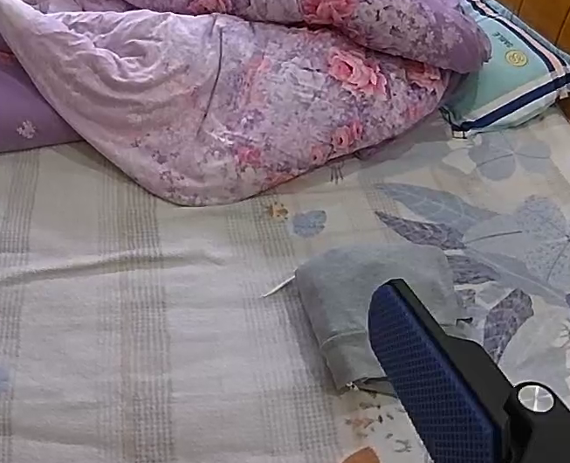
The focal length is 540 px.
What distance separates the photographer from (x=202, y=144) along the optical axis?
36.41 inches

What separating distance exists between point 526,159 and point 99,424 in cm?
97.4

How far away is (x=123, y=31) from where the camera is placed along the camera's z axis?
0.977 metres

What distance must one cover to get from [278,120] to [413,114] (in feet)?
0.939

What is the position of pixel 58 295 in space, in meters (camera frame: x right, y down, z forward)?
(-0.334, 0.105, 0.751)

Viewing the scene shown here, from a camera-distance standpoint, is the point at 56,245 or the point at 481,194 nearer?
the point at 56,245

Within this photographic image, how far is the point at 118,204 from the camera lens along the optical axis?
34.94 inches

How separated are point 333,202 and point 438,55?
14.04 inches

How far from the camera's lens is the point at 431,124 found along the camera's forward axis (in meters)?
1.138

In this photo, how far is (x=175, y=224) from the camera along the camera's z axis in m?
0.881

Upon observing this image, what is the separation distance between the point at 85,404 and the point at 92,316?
0.143m

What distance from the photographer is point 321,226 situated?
0.923 m

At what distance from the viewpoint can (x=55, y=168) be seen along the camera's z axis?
0.914 m

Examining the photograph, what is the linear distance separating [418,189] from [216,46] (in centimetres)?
48.0

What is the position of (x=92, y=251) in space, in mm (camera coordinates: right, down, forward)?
(-302, 36, 814)

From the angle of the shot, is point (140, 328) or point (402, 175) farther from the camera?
point (402, 175)

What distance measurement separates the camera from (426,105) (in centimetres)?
103.7

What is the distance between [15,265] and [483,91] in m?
1.027

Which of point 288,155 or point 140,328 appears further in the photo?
point 288,155

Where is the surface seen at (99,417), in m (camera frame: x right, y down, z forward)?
(-0.229, 0.253, 0.646)

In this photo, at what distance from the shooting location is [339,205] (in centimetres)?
96.0
